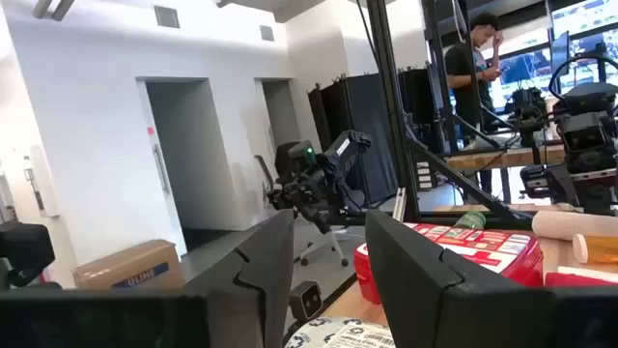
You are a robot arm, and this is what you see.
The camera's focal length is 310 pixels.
Operator: Find: distance between gripper tips and the small red-white box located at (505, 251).
Robot: 41.7 cm
